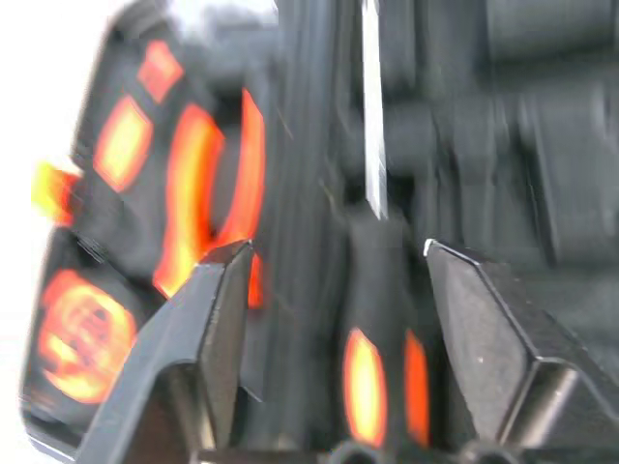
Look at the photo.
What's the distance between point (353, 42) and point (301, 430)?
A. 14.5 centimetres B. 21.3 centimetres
A.
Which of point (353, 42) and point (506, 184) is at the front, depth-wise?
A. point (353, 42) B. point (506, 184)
B.
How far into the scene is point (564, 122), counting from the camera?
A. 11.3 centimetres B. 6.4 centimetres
A.
